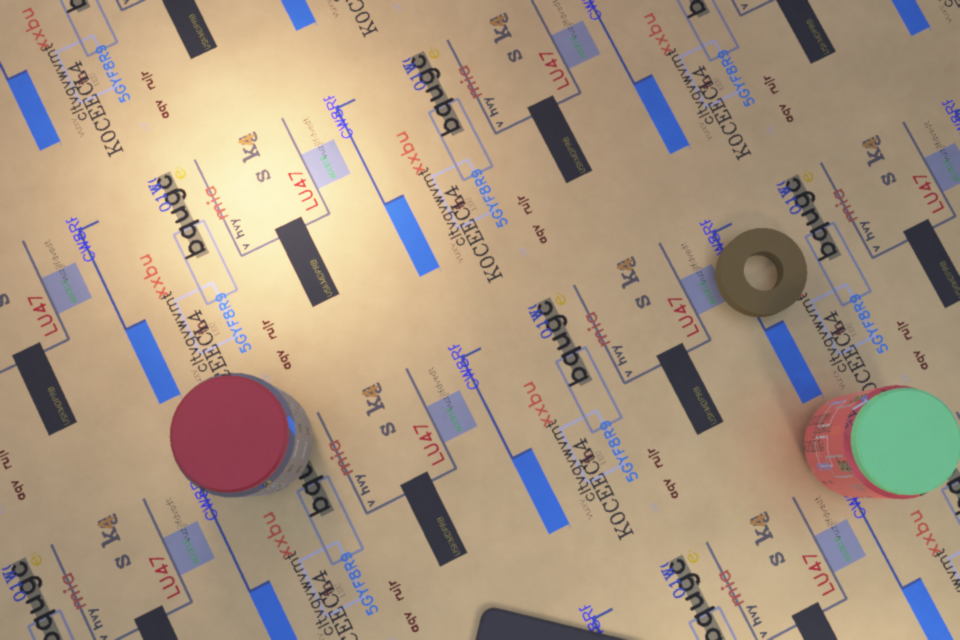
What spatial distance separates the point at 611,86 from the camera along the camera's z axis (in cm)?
104.2

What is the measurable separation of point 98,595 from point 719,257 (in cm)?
55.9

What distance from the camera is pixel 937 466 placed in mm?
884

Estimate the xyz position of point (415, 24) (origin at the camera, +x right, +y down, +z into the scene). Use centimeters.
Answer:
(-5.4, -24.5, 104.4)

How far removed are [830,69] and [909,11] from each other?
86mm

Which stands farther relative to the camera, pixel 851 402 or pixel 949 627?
pixel 949 627

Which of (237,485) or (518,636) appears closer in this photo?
(237,485)

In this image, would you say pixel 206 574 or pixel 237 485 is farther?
pixel 206 574

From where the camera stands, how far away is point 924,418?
0.89m

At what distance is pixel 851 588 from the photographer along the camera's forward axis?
995mm

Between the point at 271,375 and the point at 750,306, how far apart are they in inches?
15.19

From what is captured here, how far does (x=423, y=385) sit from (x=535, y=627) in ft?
0.68

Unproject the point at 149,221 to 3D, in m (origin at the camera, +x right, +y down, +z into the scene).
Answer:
(-0.267, -0.080, 1.017)

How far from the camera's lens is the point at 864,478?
35.37 inches

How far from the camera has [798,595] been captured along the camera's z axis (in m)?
0.99

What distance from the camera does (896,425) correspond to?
88.7 cm

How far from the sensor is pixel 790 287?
1.00 metres

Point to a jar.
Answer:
[883,443]
